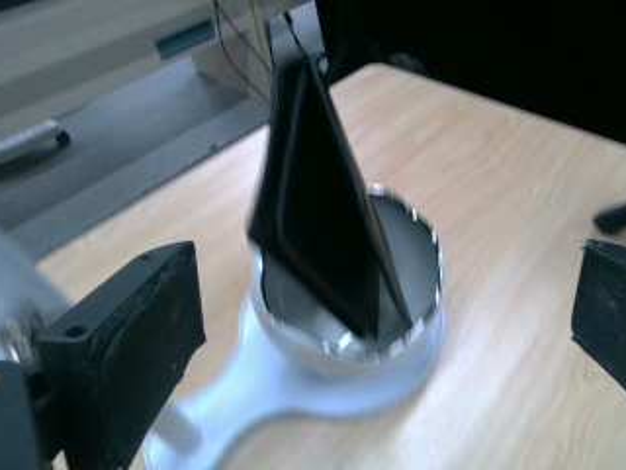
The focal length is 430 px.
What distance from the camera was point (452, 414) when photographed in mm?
294

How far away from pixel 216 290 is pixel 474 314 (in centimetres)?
23.0

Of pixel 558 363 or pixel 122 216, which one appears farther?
pixel 122 216

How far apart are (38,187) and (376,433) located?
168.2 cm

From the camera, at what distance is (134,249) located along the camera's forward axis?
454 millimetres

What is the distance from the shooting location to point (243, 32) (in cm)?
151.2

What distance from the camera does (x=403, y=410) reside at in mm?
301

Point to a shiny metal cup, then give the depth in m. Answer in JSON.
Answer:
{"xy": [425, 284], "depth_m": 0.310}

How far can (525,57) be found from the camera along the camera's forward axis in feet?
3.292

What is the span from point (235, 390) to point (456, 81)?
113.7cm

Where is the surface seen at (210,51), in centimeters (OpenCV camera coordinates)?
(-43.0, -77.3, 181.9)

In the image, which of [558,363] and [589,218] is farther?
[589,218]

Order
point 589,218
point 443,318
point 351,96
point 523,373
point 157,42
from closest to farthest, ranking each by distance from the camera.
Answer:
point 523,373 → point 443,318 → point 589,218 → point 351,96 → point 157,42

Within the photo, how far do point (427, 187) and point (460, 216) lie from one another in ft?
0.180

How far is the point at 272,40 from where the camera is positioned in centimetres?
182.6

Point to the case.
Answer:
(321,196)

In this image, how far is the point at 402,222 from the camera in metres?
0.318

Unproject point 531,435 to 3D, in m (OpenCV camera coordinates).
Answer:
(0.148, 0.136, 0.277)

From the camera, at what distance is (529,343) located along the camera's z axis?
32.1cm
